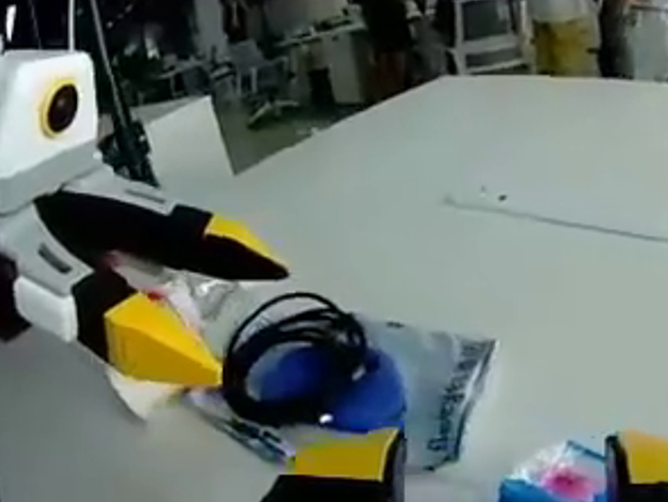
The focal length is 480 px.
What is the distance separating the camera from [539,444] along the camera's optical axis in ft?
0.78

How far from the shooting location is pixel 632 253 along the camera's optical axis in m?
0.35

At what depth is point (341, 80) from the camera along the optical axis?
433.6 centimetres

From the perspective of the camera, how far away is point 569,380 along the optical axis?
267mm

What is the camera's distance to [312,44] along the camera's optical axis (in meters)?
4.53

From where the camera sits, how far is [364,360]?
0.31 m

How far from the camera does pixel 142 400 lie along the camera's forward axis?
34.3 cm

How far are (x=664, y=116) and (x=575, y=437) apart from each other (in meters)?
0.60

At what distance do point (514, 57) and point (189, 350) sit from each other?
9.969ft

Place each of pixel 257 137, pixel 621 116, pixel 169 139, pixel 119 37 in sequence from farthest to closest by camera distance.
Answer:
pixel 119 37 → pixel 257 137 → pixel 169 139 → pixel 621 116

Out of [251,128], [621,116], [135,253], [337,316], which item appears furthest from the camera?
[251,128]

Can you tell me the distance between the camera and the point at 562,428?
0.24 metres

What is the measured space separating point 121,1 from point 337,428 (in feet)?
20.35

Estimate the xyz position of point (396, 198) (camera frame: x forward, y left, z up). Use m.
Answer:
(0.571, -0.075, 0.063)

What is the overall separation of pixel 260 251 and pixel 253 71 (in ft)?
16.87

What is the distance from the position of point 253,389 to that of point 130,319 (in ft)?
0.63

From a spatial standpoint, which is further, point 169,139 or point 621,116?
point 169,139

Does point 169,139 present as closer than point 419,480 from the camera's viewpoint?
No

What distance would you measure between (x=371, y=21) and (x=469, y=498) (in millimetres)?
3677

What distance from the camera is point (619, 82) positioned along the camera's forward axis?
2.611ft

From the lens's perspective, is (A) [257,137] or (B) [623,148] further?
(A) [257,137]

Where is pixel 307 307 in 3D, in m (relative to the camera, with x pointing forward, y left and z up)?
(0.430, 0.025, -0.050)

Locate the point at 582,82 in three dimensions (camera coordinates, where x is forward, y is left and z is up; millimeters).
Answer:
(843, -494, 352)
